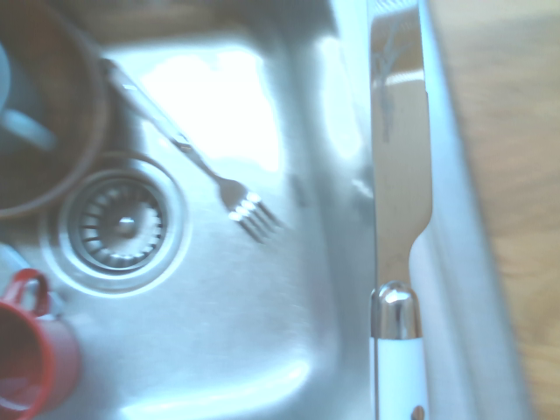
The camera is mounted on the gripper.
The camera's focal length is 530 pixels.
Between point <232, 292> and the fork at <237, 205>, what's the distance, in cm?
7.2 cm

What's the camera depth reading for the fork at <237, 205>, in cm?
44.2 cm

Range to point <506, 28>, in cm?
45.8 cm

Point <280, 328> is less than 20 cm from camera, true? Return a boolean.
false

